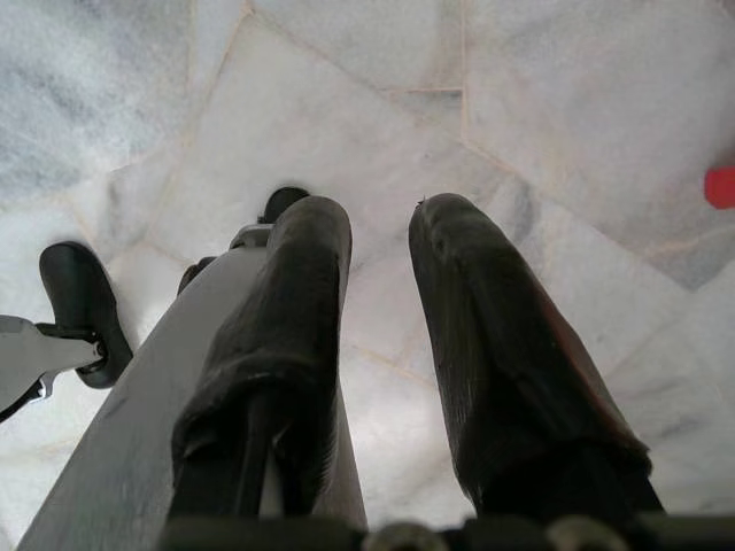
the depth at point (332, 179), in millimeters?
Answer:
623 millimeters
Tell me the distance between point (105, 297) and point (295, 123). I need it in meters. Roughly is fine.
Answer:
0.34 meters
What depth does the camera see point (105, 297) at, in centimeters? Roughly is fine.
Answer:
61 centimeters
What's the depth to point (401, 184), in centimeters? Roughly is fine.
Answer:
64 centimeters
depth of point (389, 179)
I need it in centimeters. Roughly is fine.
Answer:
63 centimeters
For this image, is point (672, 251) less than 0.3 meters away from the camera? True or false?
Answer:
false
